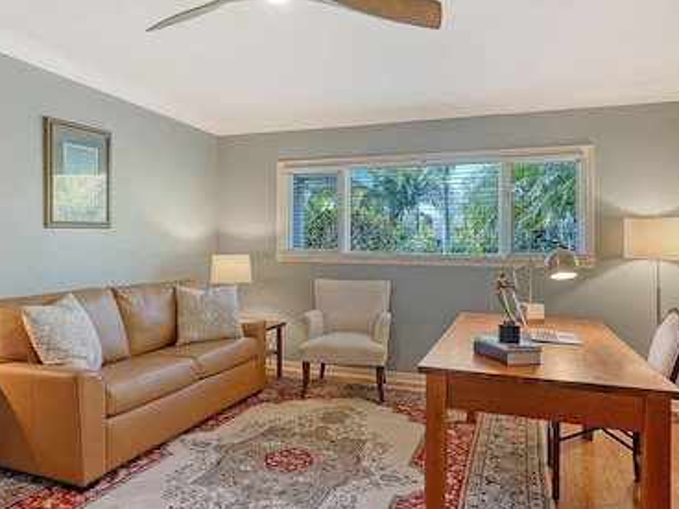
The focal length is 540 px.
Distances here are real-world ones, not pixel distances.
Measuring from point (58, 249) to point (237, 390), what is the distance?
1.59 meters

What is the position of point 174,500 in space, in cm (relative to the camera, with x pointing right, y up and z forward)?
(-78, -115, 250)

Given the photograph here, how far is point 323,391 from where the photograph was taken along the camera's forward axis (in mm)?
4380

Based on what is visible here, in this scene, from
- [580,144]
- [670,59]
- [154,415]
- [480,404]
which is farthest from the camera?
[580,144]

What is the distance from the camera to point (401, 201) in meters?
4.93

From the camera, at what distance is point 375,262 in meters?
4.94

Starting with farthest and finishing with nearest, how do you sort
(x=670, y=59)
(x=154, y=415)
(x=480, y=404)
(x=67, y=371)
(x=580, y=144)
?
1. (x=580, y=144)
2. (x=670, y=59)
3. (x=154, y=415)
4. (x=67, y=371)
5. (x=480, y=404)

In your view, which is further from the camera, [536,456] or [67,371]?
[536,456]

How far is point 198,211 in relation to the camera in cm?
508

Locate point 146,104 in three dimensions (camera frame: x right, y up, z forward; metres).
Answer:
(-1.59, 1.24, 4.30)

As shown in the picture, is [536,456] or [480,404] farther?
[536,456]

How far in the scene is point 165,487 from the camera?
2.63 m

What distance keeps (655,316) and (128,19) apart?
13.8 ft

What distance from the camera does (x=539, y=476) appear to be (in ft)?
9.44

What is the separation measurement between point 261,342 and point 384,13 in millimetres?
2881

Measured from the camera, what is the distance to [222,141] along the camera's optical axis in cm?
540

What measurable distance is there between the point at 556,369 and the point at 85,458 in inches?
84.2

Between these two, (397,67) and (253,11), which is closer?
(253,11)

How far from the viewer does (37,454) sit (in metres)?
2.60

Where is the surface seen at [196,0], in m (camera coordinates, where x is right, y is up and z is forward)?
(-0.72, 1.28, 2.63)

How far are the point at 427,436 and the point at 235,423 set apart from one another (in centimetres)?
186

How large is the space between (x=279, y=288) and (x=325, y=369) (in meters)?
0.90

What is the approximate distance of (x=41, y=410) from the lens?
8.41 ft
